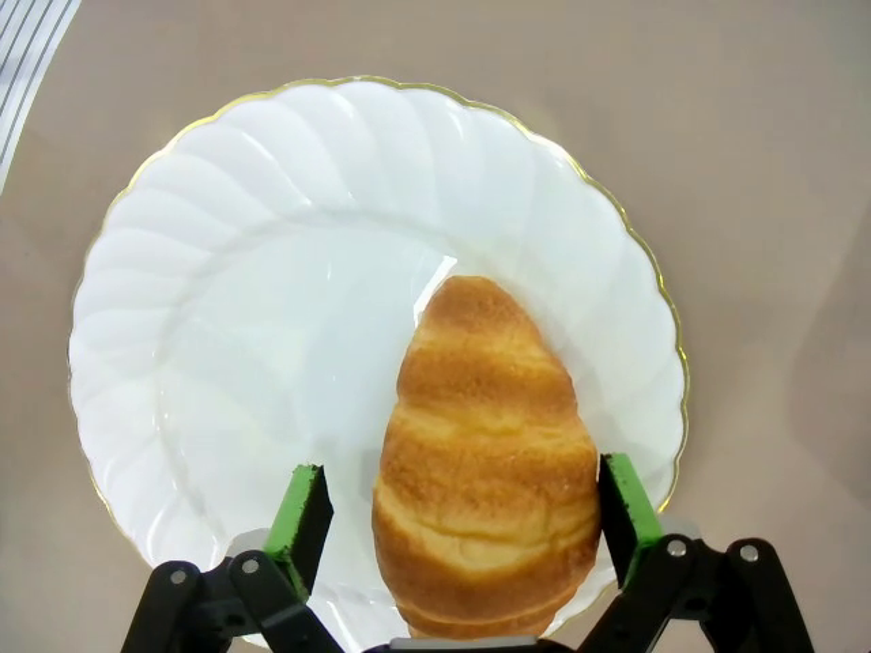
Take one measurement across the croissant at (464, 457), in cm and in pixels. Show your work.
Actual size ≈ 5.5 cm
Endpoints: (381, 457), (596, 457)
Size in pixels = 596 - 381 = 215 px
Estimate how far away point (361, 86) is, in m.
0.13
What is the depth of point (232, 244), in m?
0.15
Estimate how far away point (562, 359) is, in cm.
14.3
